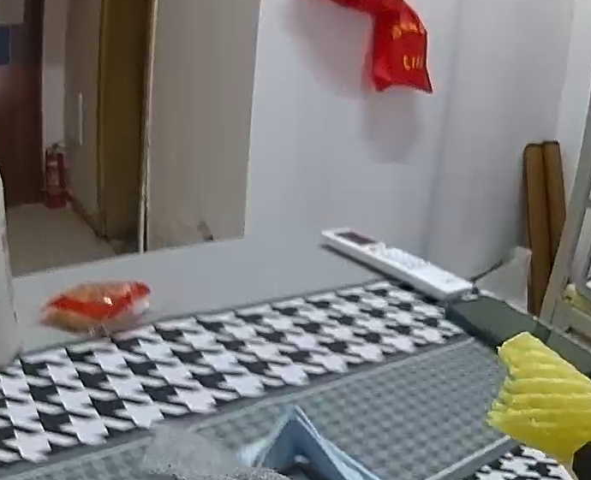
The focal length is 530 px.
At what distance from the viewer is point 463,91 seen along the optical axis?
182.6 centimetres

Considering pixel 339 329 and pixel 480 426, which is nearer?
pixel 480 426

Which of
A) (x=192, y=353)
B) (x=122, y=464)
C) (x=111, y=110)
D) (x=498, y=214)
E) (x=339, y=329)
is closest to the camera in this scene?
(x=122, y=464)

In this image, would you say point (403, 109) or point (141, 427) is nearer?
point (141, 427)

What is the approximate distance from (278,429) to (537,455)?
18.0cm

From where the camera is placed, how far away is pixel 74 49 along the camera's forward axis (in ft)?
10.04

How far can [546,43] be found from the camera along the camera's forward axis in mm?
2034

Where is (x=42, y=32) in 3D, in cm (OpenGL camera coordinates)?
(-170.0, 155.0, -321.1)

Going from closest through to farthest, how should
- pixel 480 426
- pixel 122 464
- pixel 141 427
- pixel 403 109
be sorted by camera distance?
pixel 122 464
pixel 141 427
pixel 480 426
pixel 403 109

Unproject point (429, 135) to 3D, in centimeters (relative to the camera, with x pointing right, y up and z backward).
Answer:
(46.2, 37.8, -178.7)

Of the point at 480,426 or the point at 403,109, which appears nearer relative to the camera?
the point at 480,426

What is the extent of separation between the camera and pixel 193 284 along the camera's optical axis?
490mm

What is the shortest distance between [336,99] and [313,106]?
79 mm

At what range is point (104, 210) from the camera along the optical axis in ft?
9.11

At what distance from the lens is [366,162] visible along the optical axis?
1.67 meters

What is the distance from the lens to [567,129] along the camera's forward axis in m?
2.22

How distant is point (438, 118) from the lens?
1791 millimetres

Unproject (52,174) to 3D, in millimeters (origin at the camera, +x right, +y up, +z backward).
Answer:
(-1656, 519, -3391)

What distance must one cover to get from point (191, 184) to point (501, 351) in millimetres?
1632

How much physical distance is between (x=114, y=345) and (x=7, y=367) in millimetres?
83

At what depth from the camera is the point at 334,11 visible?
143.6 centimetres

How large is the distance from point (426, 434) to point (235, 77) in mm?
1329

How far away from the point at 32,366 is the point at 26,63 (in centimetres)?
359.9
